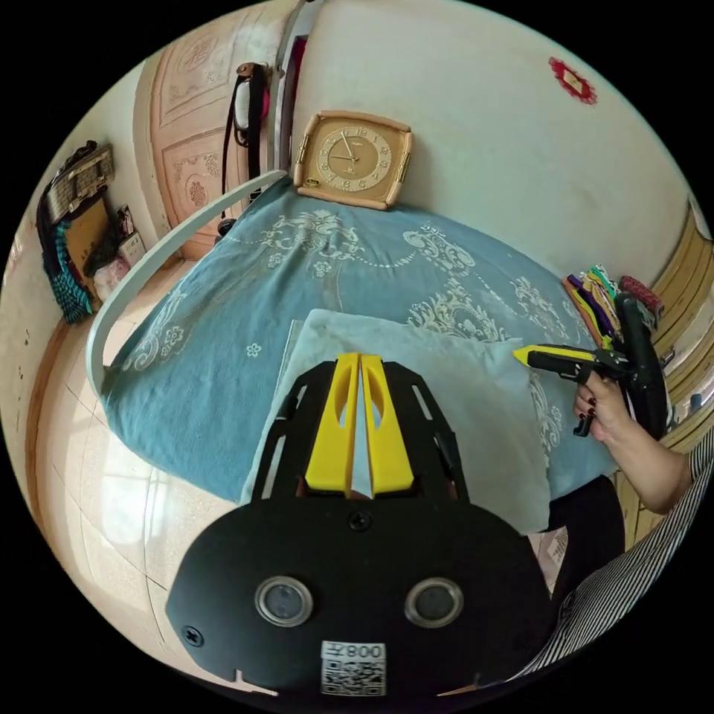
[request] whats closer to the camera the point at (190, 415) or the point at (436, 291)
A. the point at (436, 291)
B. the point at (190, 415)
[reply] B
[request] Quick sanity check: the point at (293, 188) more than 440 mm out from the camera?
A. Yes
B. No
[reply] A
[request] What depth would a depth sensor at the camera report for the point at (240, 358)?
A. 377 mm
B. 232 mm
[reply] A
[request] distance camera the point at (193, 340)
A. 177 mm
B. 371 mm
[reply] B
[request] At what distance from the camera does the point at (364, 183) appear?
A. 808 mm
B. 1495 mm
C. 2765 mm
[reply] A
